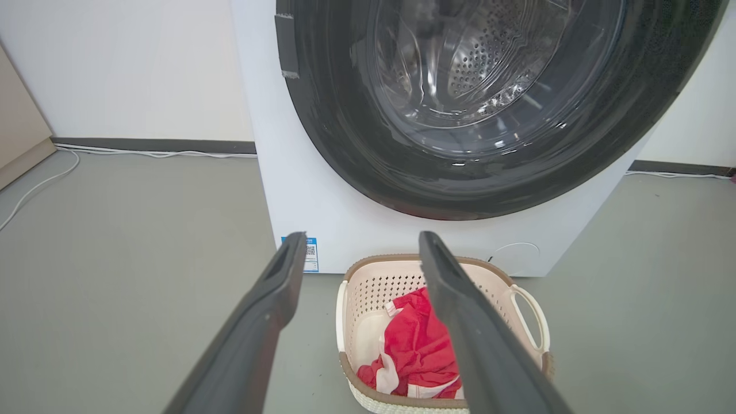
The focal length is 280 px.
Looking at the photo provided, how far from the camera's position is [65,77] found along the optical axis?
0.915 meters

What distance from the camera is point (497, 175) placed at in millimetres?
433

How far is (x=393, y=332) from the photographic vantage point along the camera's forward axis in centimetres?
51.2

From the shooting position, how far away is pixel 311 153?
1.428 ft

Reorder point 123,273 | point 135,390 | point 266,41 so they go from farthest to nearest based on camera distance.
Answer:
point 123,273, point 135,390, point 266,41

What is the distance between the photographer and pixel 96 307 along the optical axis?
0.575 meters

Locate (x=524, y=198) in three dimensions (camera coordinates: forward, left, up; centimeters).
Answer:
(44.3, -24.8, 3.3)

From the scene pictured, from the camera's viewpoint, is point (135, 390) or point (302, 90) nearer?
point (302, 90)

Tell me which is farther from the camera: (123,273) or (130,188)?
(130,188)

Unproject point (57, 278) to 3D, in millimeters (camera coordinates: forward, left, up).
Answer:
(625, 721, -139)

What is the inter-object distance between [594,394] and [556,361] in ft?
0.253

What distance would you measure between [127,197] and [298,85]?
0.843m

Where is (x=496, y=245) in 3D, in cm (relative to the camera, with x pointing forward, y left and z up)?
(58.0, -26.6, -5.5)

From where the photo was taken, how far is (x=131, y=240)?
72.3 cm

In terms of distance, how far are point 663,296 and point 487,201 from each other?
634mm

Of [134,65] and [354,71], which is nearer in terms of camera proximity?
[354,71]

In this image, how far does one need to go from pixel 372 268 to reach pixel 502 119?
0.323 m

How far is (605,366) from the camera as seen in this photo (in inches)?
21.01

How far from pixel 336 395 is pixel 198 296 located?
0.368 metres

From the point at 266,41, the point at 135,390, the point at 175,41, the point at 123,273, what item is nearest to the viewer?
the point at 266,41

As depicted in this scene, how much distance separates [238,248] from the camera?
0.722 metres

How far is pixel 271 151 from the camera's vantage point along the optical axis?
17.12 inches

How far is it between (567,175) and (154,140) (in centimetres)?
134.0
